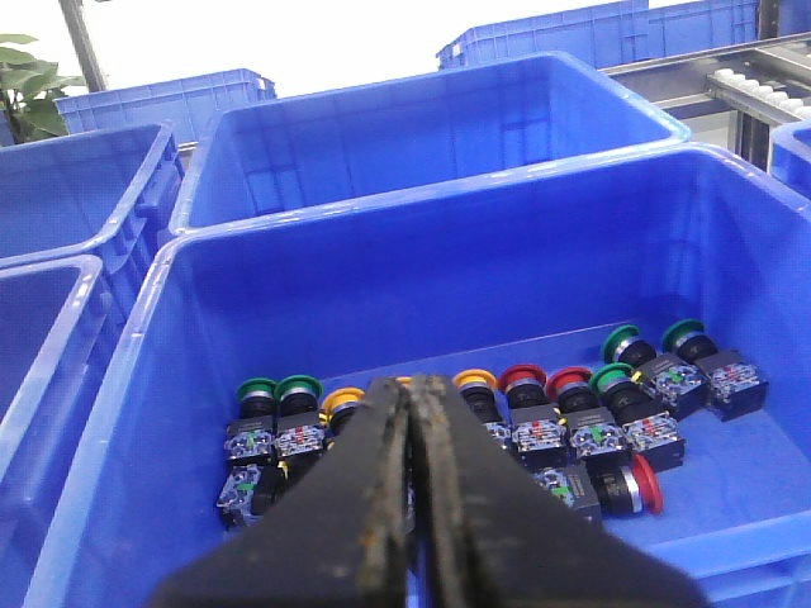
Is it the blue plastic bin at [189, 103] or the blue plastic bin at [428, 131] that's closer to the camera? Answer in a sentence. In this photo, of the blue plastic bin at [189, 103] and the blue plastic bin at [428, 131], the one closer to the camera is the blue plastic bin at [428, 131].
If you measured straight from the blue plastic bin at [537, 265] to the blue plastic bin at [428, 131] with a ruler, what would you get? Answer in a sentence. From the blue plastic bin at [537, 265] to the blue plastic bin at [428, 131] it is 315 mm.
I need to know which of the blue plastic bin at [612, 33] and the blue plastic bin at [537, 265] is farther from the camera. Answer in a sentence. Depth comparison of the blue plastic bin at [612, 33] and the blue plastic bin at [537, 265]: the farther is the blue plastic bin at [612, 33].
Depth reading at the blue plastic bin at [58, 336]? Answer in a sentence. The blue plastic bin at [58, 336] appears at a camera distance of 383 mm.
